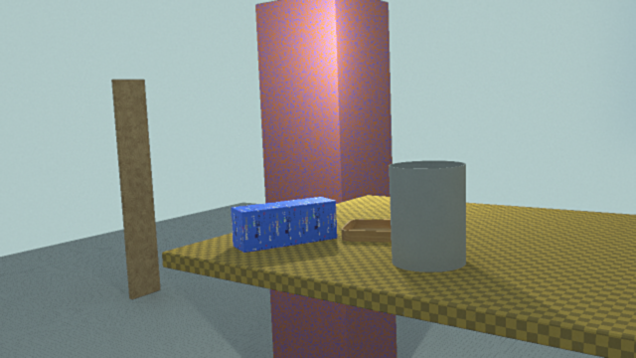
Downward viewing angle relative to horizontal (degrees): 7
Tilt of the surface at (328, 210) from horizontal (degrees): 90
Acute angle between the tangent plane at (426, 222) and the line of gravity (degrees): 0
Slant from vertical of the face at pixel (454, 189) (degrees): 0
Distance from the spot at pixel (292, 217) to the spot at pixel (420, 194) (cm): 29.8
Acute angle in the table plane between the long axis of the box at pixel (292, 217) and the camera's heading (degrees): 64
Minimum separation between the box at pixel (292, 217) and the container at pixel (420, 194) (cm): 17.9
